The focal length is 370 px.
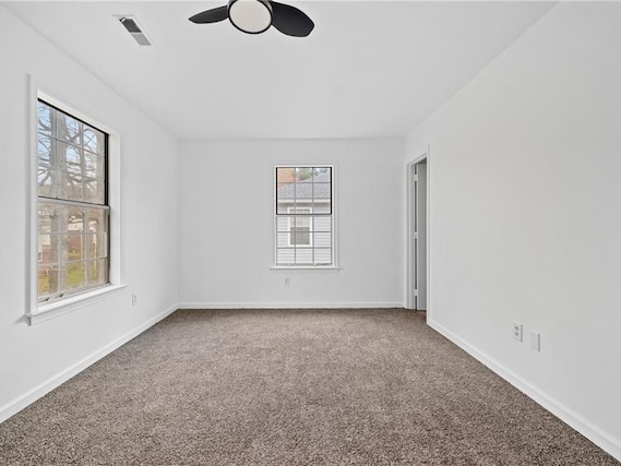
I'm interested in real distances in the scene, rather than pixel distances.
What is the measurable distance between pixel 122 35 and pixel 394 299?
4.49 metres

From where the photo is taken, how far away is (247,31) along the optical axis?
2.02m

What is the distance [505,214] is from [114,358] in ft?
11.4

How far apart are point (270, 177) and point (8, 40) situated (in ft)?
11.1

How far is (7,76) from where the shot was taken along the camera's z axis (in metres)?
2.17

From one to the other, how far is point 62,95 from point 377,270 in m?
4.21

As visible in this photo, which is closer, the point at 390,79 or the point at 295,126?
the point at 390,79

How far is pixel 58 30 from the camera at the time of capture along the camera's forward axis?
7.87 ft

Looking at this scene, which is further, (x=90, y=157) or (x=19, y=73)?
(x=90, y=157)

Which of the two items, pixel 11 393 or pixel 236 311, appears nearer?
pixel 11 393

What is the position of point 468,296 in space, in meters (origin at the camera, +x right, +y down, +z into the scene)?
(1.44, 0.58, 3.40)

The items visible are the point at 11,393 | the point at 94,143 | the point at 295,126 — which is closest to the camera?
the point at 11,393

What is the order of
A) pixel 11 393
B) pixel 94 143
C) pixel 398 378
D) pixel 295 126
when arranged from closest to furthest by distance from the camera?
pixel 11 393 < pixel 398 378 < pixel 94 143 < pixel 295 126

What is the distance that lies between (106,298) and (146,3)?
248 cm

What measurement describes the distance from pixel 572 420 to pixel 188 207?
4.76 meters

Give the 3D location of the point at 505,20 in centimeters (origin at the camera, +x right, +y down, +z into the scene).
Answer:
(125, -137, 240)

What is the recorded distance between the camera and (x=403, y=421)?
2159 mm

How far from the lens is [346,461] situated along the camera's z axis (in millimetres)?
1787

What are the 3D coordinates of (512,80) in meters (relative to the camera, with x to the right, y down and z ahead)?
(1.47, -1.11, 2.73)

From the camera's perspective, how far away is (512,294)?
2.73 m

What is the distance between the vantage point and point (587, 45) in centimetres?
205

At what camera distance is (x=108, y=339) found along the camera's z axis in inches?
131

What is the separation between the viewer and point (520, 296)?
8.65 feet
